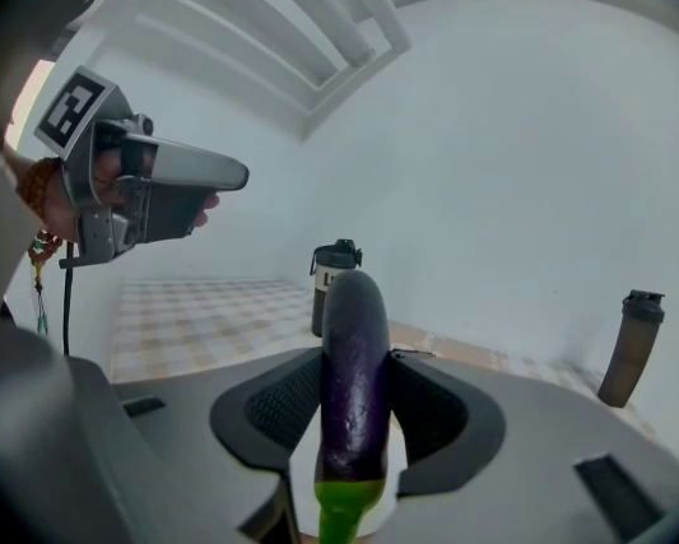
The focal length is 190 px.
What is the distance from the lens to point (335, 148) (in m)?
0.70

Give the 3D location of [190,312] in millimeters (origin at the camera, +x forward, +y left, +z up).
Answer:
(384, 340, -97)

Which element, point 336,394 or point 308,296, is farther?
point 308,296

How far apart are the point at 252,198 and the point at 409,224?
2.027 feet

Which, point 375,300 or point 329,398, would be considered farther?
point 375,300

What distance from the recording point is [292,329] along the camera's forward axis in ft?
1.38

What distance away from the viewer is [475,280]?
1.394 ft

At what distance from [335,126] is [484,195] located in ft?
2.18

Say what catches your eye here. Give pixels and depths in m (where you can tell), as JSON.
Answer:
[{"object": "slim dark bottle", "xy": [629, 345]}, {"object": "eggplant", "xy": [353, 367], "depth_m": 0.096}]

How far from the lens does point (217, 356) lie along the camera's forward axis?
27.5cm

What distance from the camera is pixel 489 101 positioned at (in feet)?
1.15

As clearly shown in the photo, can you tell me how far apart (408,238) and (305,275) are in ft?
1.47

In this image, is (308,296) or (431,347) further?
(308,296)

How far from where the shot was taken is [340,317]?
0.367 ft

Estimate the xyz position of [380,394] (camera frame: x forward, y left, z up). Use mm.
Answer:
(91, -20, -64)

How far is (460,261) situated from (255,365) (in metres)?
0.52

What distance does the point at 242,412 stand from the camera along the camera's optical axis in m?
0.05

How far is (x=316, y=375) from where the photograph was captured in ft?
0.33
